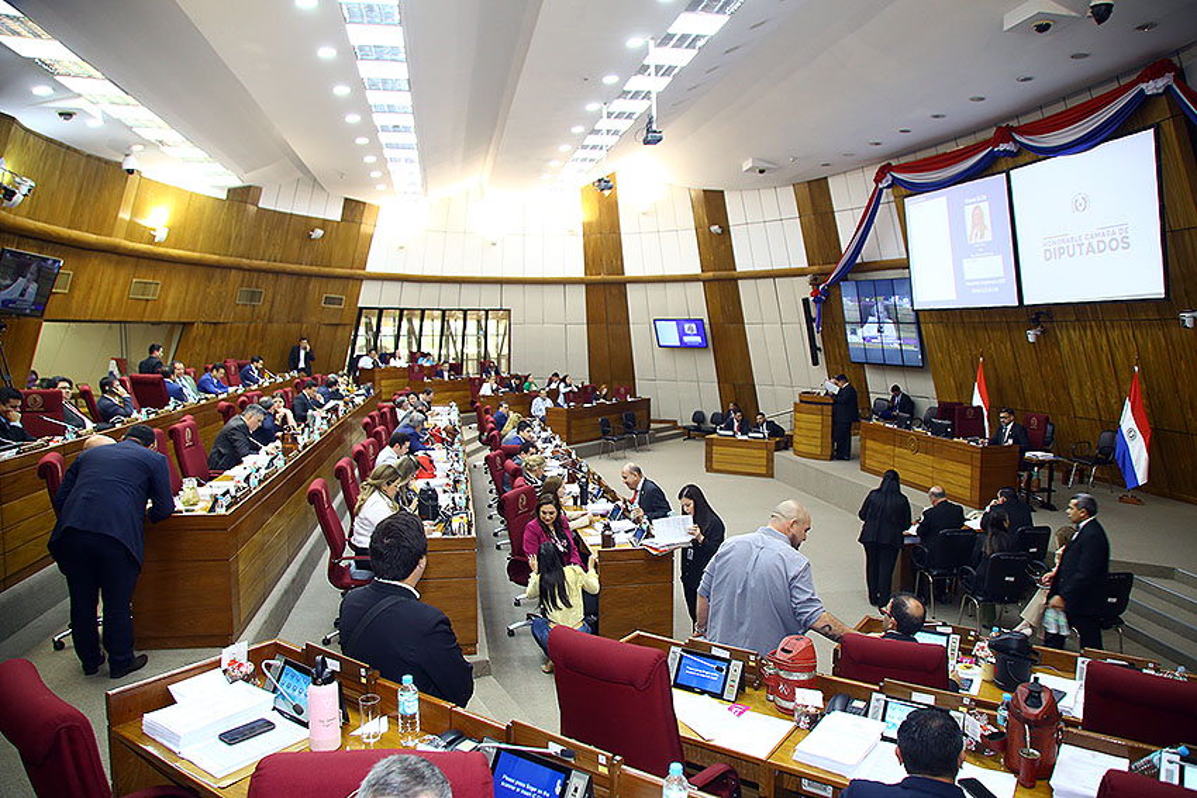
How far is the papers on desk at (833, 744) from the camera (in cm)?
278.1
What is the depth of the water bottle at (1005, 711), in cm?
283.4
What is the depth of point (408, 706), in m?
2.676
